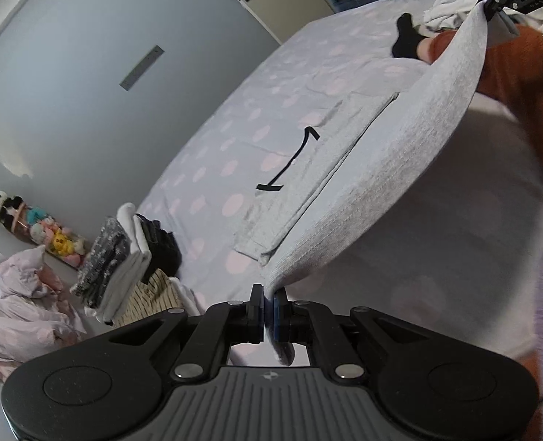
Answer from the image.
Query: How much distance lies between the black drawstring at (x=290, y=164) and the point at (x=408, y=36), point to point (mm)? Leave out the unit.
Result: 478
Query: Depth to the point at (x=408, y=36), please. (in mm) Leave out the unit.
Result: 517
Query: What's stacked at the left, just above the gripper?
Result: Folded fabrics
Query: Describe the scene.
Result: A black gripper holds up part of a light grey piece of fabric over a pale surface patterned with pinkish dots. A stack of folded fabrics sits to the left, with some colorful items behind it. Something orange-brown is partly visible at the upper right.
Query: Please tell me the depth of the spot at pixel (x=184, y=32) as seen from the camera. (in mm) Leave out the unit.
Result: 1657
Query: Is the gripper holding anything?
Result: Yes, it is gripping some fabric.
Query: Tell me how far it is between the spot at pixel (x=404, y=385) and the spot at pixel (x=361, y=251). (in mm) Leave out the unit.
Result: 322
